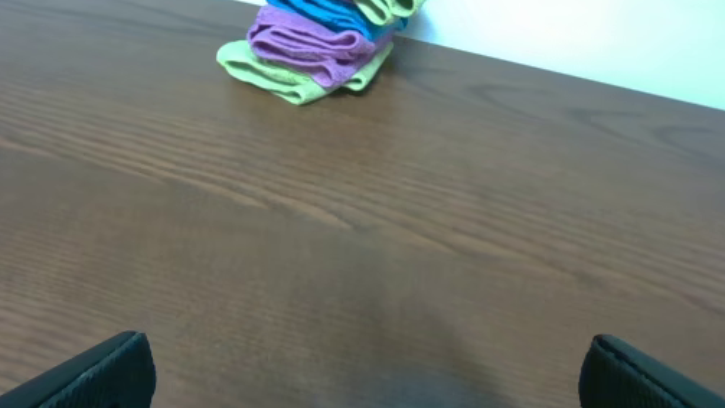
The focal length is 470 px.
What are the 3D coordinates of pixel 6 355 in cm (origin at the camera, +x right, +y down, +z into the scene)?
(-17.6, 7.5, 23.1)

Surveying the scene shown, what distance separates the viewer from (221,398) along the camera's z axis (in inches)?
9.16

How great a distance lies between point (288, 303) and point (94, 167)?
18.2 cm

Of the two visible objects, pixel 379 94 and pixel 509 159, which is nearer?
pixel 509 159

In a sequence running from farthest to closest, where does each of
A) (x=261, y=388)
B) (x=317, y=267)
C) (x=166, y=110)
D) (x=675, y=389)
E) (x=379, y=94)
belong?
1. (x=379, y=94)
2. (x=166, y=110)
3. (x=317, y=267)
4. (x=261, y=388)
5. (x=675, y=389)

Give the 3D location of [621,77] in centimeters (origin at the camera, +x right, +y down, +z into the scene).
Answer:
(33.5, -16.4, 59.6)

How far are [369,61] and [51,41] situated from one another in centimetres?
31.6

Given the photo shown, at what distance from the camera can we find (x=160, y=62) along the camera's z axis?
457 millimetres

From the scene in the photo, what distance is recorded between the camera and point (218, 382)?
238mm

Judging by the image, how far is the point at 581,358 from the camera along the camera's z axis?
11.04 inches

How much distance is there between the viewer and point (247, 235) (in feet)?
1.02

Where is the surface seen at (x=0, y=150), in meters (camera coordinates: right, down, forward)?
(-0.262, -0.039, 0.334)

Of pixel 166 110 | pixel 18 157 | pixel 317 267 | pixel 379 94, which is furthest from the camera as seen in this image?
pixel 379 94

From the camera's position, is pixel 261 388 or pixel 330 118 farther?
pixel 330 118

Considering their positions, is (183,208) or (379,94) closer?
(183,208)

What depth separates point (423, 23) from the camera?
601 mm

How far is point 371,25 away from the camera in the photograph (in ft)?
1.44

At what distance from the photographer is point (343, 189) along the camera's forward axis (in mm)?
359

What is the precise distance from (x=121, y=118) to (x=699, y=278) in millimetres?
468

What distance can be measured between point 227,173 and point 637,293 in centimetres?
30.8

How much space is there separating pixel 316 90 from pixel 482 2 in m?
0.28

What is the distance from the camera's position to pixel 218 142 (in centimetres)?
37.9
